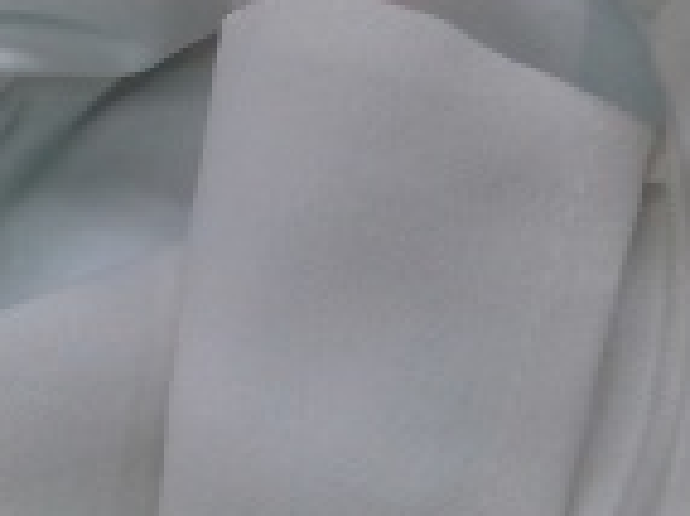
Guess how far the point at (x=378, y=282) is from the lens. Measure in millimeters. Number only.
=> 155
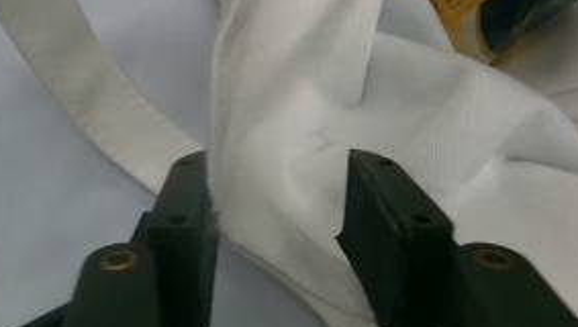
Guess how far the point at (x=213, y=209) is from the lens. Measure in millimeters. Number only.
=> 89
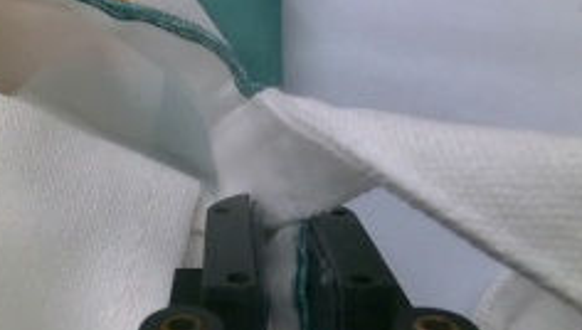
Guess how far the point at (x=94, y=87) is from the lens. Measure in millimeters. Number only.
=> 111
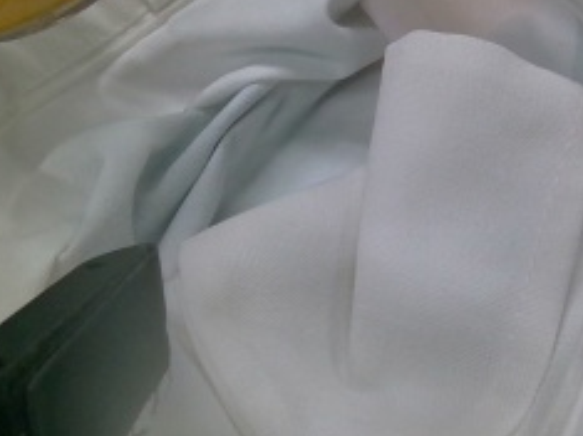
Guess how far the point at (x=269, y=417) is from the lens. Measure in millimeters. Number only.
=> 126
